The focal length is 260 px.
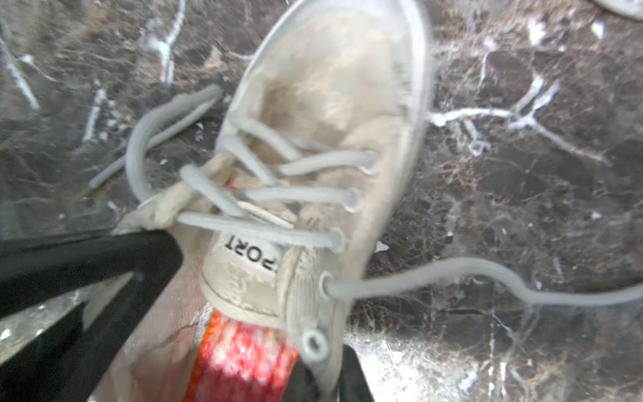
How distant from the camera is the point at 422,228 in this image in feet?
0.48

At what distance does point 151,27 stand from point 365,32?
174 millimetres

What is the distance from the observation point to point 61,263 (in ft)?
0.23

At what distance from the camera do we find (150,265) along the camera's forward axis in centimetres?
8.9

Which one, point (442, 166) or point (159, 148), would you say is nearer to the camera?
point (442, 166)

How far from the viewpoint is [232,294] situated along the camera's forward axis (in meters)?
0.10

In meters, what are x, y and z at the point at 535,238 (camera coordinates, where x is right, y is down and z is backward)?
(0.115, 0.019, -0.138)

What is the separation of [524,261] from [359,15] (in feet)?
0.46

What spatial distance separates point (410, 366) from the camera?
140mm

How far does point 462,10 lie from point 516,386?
199mm

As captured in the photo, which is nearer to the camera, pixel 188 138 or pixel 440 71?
pixel 440 71

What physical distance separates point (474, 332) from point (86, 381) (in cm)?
16.4

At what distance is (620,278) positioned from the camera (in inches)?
5.08

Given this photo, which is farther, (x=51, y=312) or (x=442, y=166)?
(x=51, y=312)

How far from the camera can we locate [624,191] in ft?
0.44

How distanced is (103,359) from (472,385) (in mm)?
164

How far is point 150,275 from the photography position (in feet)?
0.29

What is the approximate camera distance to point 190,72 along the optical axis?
0.18 meters

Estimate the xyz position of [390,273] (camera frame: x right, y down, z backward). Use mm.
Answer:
(39, 39, -147)

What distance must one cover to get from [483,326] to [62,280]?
176 millimetres

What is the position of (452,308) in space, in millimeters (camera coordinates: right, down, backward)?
(72, 55, -140)
